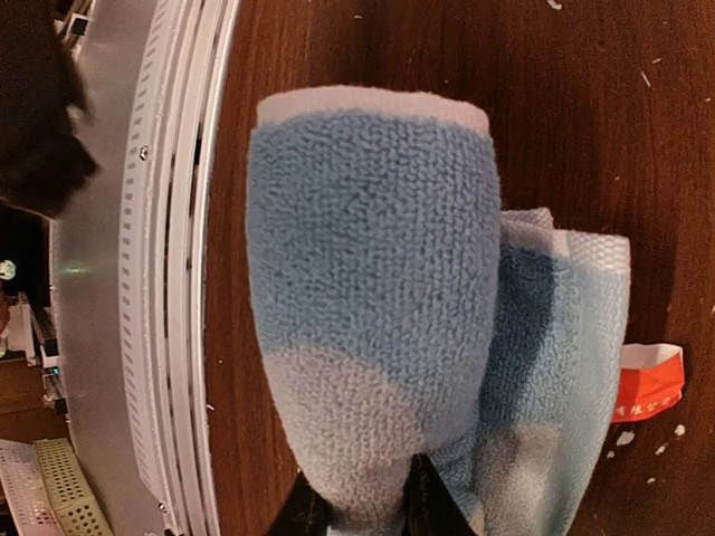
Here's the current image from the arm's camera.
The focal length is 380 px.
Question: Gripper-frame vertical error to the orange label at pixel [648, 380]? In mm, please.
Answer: up 34 mm

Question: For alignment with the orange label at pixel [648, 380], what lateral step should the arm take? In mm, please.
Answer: right 67 mm

